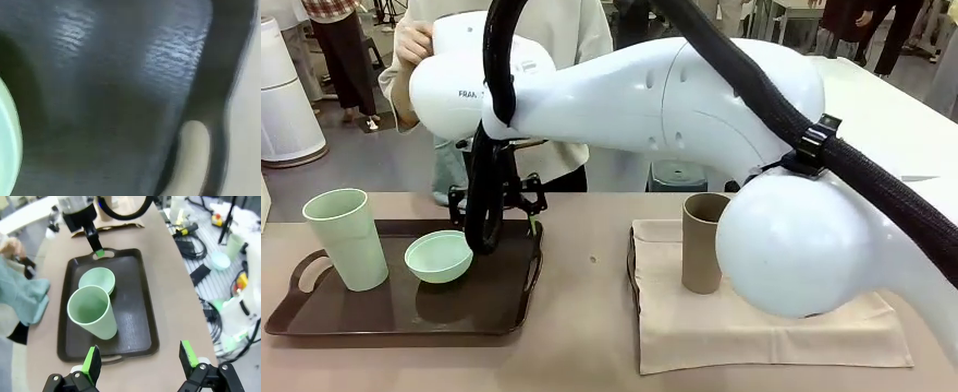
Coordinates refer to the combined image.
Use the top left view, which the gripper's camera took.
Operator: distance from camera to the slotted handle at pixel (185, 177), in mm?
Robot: 229 mm
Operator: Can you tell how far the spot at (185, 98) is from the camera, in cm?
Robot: 20.8 cm
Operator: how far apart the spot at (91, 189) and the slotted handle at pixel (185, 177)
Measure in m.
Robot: 0.068 m
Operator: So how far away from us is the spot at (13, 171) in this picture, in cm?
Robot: 15.9 cm
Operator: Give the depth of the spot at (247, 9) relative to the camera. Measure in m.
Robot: 0.172 m
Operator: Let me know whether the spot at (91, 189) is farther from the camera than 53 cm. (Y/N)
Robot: N
